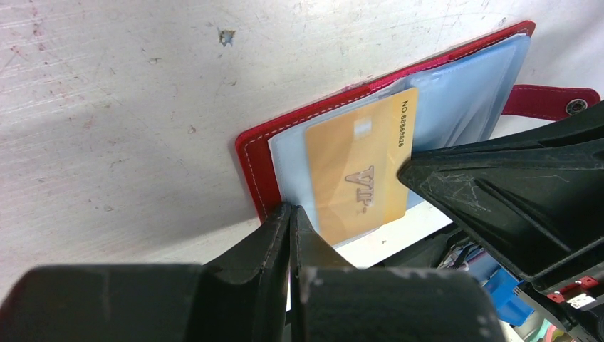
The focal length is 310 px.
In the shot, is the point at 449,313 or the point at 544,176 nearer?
the point at 449,313

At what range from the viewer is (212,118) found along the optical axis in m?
0.101

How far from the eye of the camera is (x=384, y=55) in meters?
0.120

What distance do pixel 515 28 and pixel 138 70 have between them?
0.552 feet

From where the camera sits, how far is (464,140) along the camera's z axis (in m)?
0.182

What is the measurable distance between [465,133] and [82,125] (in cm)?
18.2

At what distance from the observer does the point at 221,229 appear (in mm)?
141

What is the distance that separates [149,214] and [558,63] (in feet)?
0.835

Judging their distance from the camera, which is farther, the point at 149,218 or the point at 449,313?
the point at 149,218

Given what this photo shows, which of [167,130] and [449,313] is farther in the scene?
[167,130]

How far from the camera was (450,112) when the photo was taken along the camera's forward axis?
0.522 feet

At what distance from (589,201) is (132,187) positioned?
18.3 centimetres

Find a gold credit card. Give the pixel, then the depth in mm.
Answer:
(360,167), 151 mm

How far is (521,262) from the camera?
0.149 m

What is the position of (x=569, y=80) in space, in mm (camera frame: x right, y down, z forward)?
(198, -70, 224)

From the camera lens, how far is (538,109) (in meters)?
0.182

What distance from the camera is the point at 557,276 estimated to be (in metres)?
0.139

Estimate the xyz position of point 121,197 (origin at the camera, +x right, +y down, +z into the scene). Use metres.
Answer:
(-0.061, 0.007, 0.104)
